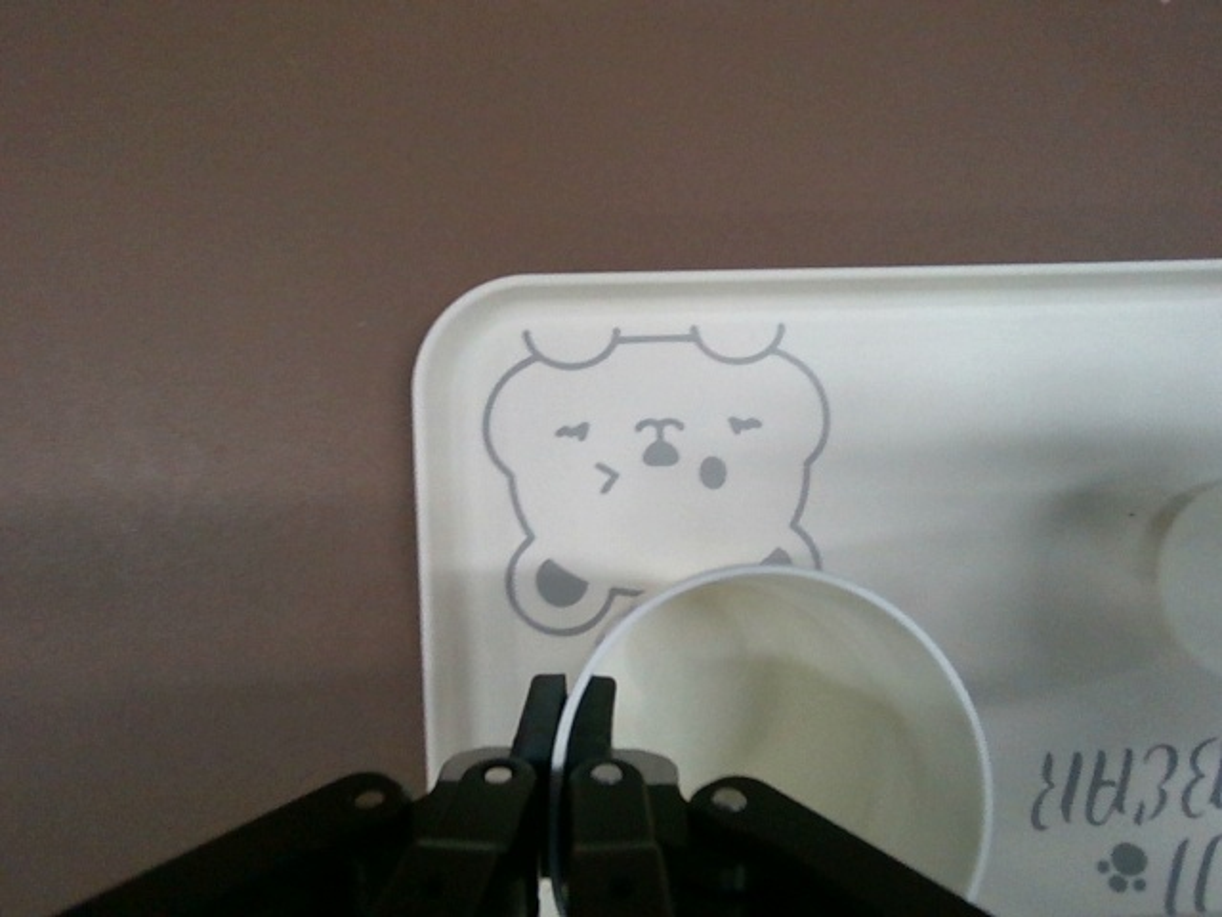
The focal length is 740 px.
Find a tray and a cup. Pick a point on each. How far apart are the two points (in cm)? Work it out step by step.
Tray: pixel (982, 444), depth ≈ 22.9 cm
Cup: pixel (783, 677), depth ≈ 20.4 cm
Gap in the image plane ≈ 9.4 cm
Depth gap = 22.9 − 20.4 = 2.5 cm
Total distance = √(gap in the image plane² + depth gap²) = √(9.4² + 2.5²) = 9.7 cm
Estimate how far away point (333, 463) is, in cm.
21.9
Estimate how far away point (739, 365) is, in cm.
22.4
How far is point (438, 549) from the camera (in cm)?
21.5
